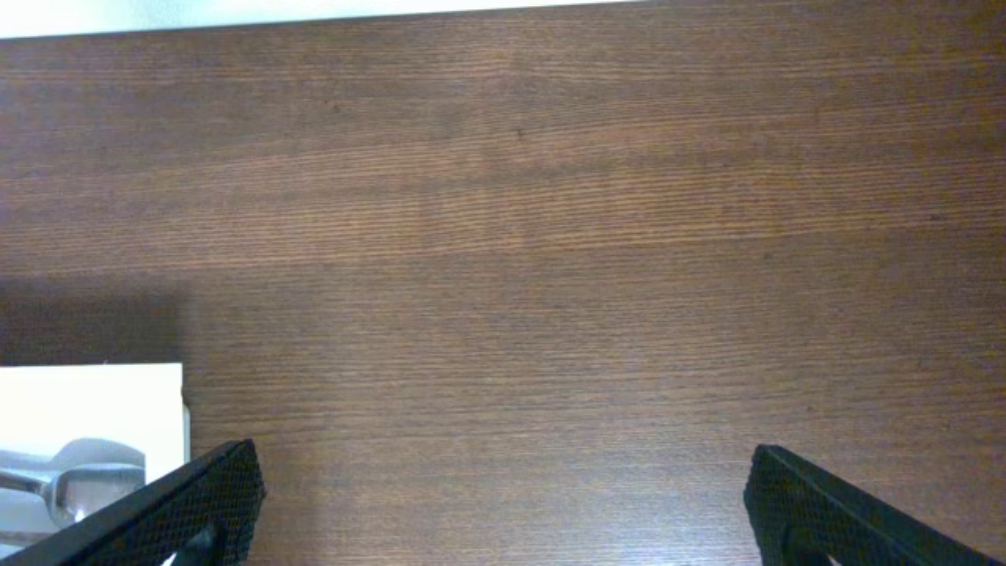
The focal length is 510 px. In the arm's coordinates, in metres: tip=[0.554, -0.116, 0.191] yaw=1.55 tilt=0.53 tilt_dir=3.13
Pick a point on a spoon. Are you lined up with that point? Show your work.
Spoon: at (88, 486)
Spot straight below the gripper: (501, 376)
Gap right in the image ~ -0.229 m
Gap up in the image ~ -0.062 m
Image right, in the arm's axes = (cos(yaw), sin(yaw)) = (cos(1.55), sin(1.55)) = (0.021, 1.000)
Image up, in the arm's axes = (-sin(yaw), cos(yaw)) = (-1.000, 0.021)
Move = gap right * image right + gap up * image up = -0.229 * (0.021, 1.000) + (-0.062) * (-1.000, 0.021) = (0.057, -0.230) m
New position = tip + move = (0.554, -0.116) + (0.057, -0.230) = (0.611, -0.346) m
Length of the move = sqrt(0.057**2 + (-0.230)**2) = 0.237 m
Lined up (within 0.02 m)? 0.237 >= 0.02, so no
